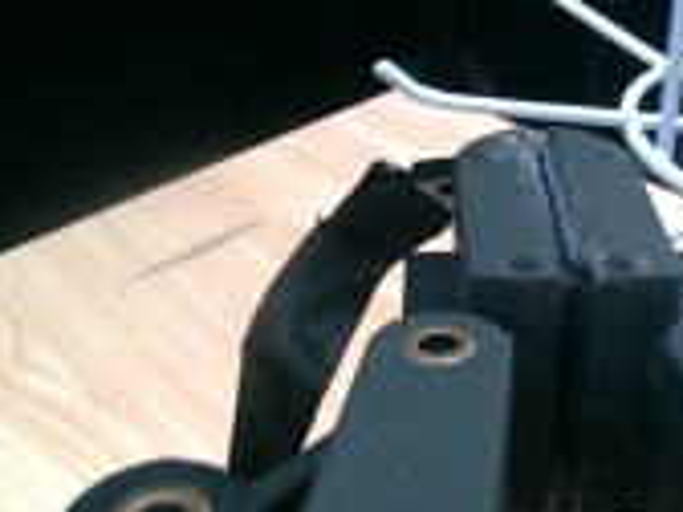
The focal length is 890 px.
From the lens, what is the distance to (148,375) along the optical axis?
43.6cm

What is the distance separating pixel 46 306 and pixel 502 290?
0.44 meters

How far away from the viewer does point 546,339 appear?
81mm

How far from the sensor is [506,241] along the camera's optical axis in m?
0.09

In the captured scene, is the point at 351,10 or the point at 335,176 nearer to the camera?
the point at 335,176

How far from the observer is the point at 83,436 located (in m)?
0.41

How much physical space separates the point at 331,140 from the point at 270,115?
854 millimetres

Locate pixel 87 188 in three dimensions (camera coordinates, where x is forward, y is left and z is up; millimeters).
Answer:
(1279, 345, 97)

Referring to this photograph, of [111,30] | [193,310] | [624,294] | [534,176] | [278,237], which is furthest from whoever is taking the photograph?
[111,30]

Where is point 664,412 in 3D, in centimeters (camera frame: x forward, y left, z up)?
(7.5, -2.8, -1.3)

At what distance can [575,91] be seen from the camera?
147.6 cm

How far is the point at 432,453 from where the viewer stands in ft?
0.20

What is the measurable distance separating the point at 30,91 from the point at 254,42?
13.53 inches

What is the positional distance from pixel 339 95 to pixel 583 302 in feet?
4.83

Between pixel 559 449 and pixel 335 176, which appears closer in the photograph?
pixel 559 449

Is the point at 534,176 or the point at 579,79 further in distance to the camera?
the point at 579,79

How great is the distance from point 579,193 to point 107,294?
0.42 meters

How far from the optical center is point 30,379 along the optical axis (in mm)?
439

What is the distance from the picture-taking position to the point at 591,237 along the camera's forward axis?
0.08 meters

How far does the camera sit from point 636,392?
0.264 feet

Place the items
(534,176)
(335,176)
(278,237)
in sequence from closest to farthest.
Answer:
(534,176), (278,237), (335,176)

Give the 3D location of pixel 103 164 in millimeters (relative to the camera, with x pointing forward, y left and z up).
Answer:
(1276, 324, 130)

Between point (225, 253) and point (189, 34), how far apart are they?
0.84 m
